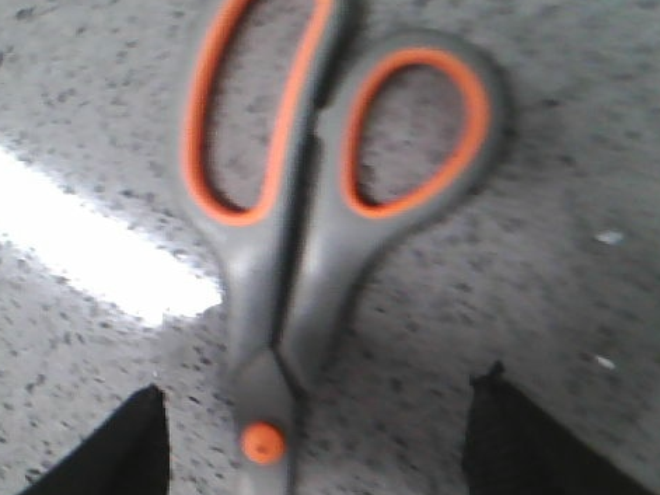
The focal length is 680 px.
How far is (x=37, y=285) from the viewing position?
178 mm

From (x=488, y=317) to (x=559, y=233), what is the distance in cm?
2.8

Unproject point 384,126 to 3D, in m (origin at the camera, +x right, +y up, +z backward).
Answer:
(0.014, 0.031, -0.174)

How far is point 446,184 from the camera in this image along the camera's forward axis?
16.5 centimetres

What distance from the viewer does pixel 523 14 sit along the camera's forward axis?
17.3 cm

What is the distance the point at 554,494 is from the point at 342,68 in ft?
0.376

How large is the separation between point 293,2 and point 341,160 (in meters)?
0.043

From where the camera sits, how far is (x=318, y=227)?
0.545 ft

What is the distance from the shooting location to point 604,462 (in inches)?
3.44

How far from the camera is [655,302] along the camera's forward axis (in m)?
0.176

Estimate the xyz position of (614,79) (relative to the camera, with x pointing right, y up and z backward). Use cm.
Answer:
(7.1, 4.2, -17.4)

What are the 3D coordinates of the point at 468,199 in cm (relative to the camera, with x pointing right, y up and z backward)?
(3.5, 1.2, -17.6)

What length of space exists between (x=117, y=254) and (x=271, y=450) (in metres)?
0.064

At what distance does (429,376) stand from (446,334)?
12mm

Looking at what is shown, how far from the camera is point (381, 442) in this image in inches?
7.06

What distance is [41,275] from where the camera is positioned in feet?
0.585

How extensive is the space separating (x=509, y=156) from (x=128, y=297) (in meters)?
0.104

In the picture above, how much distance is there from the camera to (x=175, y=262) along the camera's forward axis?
177 millimetres
